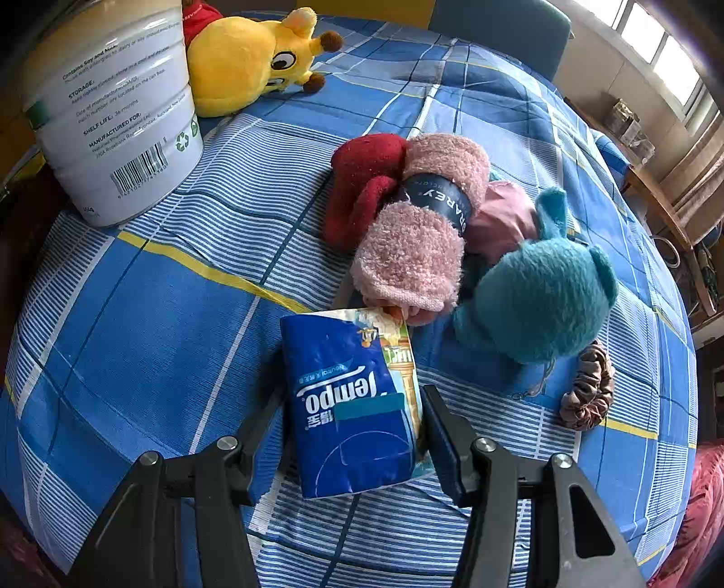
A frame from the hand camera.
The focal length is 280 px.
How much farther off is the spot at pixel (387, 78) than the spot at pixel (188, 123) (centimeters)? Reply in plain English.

About 15.0 cm.

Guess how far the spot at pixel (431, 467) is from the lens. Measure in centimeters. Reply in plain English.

Its depth is about 9.2 cm.

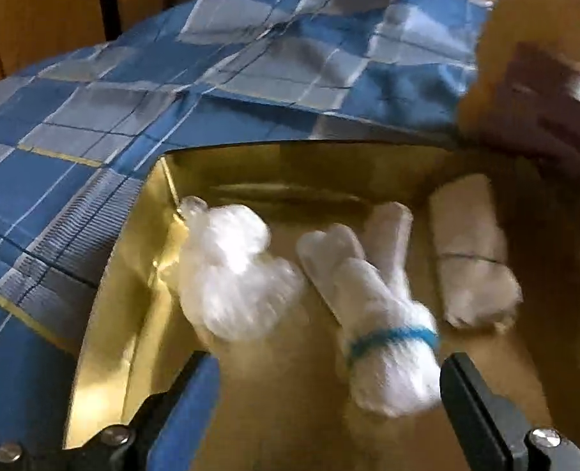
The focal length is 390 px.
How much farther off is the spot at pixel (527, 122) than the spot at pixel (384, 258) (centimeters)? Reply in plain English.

About 3.1 cm.

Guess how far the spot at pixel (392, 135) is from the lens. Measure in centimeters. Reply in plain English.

Its depth is about 34.4 cm.

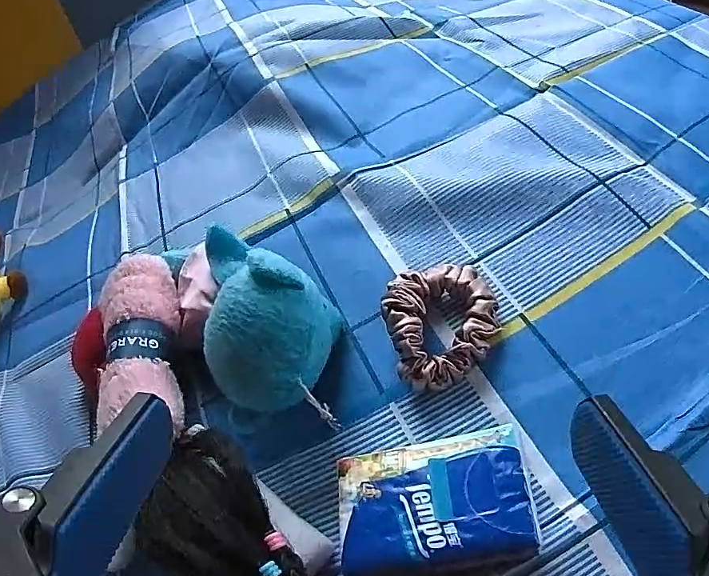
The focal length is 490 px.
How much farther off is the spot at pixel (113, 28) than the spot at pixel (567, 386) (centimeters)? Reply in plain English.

About 49.0 cm.

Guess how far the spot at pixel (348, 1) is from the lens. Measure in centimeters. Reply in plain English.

Its depth is about 52.0 cm.

